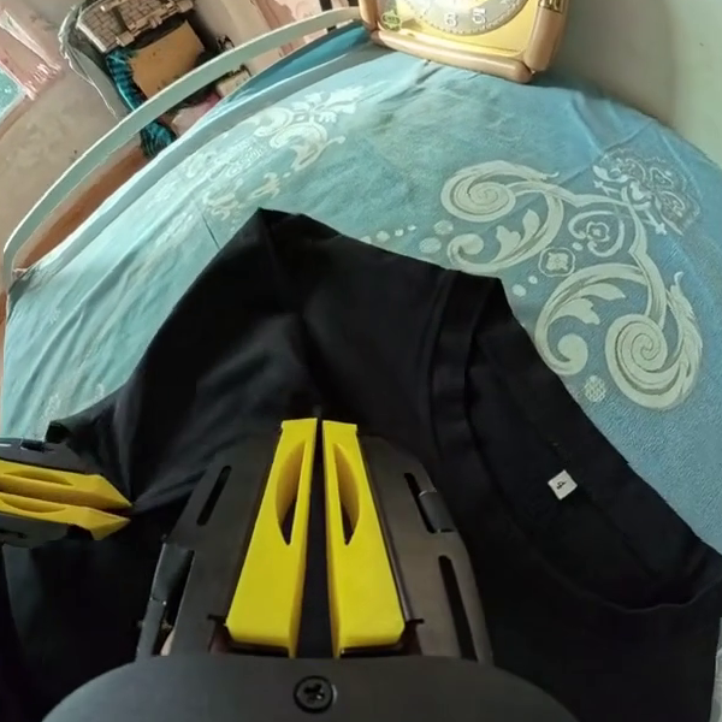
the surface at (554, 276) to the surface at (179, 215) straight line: 38.3 centimetres.
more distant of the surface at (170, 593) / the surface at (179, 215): The surface at (179, 215).
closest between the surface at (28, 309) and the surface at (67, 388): The surface at (67, 388).
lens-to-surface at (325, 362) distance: 20.1 centimetres.
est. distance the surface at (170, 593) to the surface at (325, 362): 15.9 centimetres.
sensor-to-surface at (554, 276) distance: 20.6 centimetres.
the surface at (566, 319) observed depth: 19.1 centimetres.
